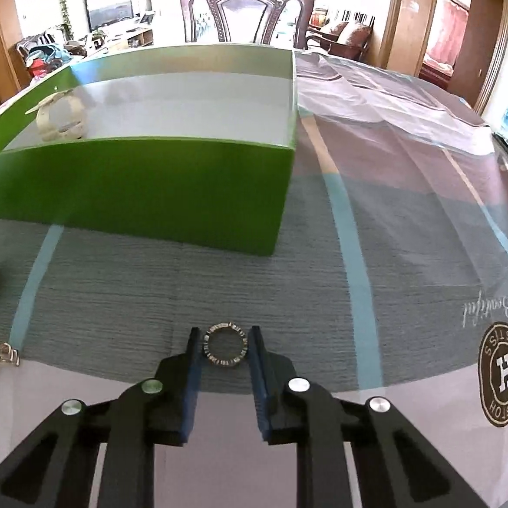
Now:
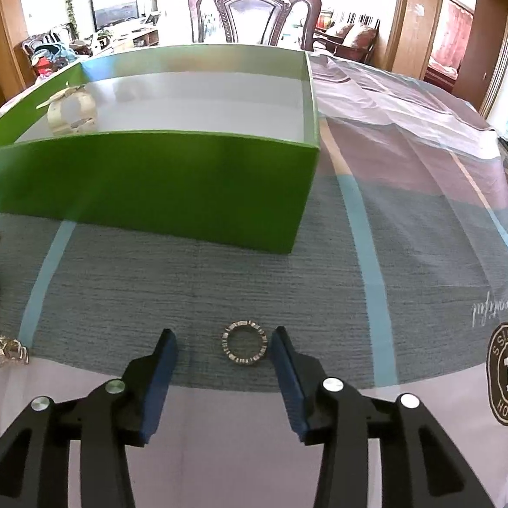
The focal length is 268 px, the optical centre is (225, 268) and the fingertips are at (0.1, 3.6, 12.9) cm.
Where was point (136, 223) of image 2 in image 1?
[120, 227]
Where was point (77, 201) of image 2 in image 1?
[64, 206]
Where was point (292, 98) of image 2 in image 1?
[278, 98]
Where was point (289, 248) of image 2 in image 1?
[271, 249]
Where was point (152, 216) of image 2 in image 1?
[135, 219]
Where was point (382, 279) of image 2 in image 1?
[367, 280]
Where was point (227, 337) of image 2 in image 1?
[207, 339]
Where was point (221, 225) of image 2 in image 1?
[202, 228]
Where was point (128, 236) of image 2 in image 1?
[113, 239]
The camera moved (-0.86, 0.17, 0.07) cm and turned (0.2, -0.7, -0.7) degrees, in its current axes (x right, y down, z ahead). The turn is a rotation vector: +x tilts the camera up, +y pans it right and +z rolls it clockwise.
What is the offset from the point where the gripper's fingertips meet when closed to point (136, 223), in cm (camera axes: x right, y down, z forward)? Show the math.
Match in image 1: (120, 227)
Lens distortion: too large to triangulate
Depth by eye ≈ 15.6 cm
Right of the camera ≈ -5.4 cm
Down from the camera ≈ -2.7 cm
Offset = (right, down, depth) − fingertips = (-5.4, -2.7, 15.6) − (0.1, 3.6, 12.9) = (-5.5, -6.3, 2.7) cm
Between the fingers? no
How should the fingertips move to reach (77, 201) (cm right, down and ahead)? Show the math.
Match in image 1: (64, 206)
Lens distortion: too large to triangulate
Depth by eye ≈ 14.7 cm
Right of the camera ≈ -9.4 cm
Down from the camera ≈ -4.2 cm
Offset = (right, down, depth) − fingertips = (-9.4, -4.2, 14.7) − (0.1, 3.6, 12.9) = (-9.5, -7.8, 1.8) cm
Between the fingers? no
